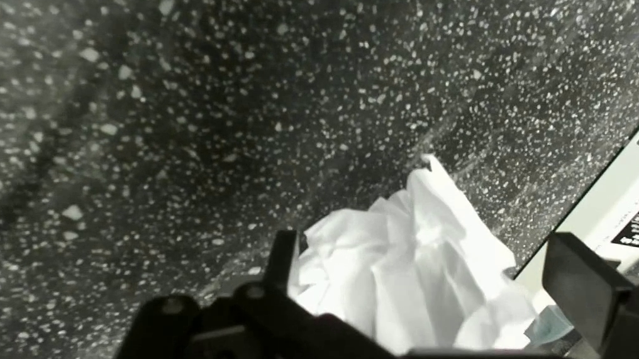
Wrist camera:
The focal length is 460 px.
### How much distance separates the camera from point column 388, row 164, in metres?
0.192 m or so.

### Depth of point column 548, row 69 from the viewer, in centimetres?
It's roughly 19.4 cm from the lens.

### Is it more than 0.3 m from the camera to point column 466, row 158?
No

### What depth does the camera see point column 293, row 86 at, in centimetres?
The camera is 15.4 cm from point column 293, row 86.

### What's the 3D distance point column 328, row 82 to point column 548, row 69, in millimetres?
Around 102 mm, point to point.

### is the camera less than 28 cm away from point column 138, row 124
Yes

